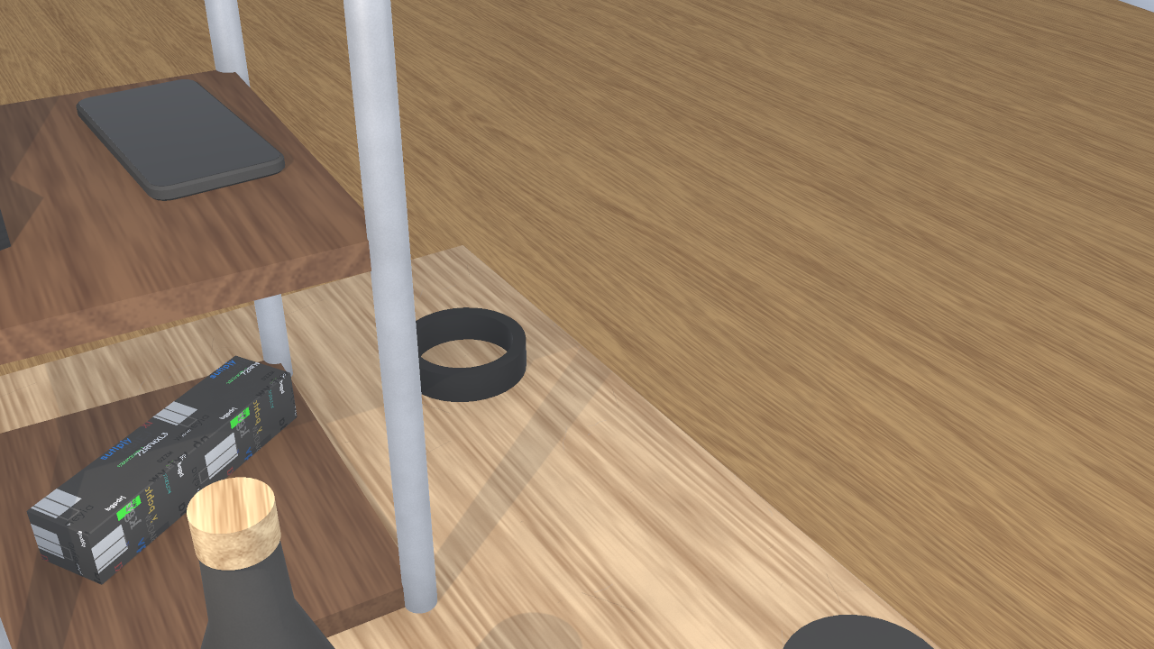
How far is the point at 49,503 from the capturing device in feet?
2.178

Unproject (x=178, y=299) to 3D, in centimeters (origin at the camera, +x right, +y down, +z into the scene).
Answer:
(-17.8, -1.1, 50.7)

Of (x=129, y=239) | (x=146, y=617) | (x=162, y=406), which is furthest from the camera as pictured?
(x=162, y=406)

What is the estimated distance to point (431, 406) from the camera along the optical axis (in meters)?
0.842

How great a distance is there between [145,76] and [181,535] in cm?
293.5

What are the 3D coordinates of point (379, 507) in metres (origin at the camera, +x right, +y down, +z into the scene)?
(-0.130, 0.120, 0.746)

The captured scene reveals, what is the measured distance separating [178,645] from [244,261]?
237mm

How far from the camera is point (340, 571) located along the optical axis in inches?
26.51

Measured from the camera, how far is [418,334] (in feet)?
2.908

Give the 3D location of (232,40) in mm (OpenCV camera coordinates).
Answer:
(-220, -182, 728)

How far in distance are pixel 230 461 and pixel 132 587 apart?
0.356ft

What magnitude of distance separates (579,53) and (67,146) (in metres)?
2.991

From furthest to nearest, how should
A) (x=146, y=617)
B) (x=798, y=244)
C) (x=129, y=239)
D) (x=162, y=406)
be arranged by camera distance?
(x=798, y=244) > (x=162, y=406) > (x=146, y=617) > (x=129, y=239)

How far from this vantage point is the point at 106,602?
2.136 ft

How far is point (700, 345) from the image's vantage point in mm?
2125

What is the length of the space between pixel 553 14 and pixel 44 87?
1603 millimetres

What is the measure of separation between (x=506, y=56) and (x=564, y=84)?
0.300 meters

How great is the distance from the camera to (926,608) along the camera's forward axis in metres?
1.568

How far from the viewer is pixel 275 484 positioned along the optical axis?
74.0cm

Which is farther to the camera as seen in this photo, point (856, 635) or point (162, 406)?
point (162, 406)

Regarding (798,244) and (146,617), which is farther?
(798,244)

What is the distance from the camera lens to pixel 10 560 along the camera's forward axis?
679 millimetres
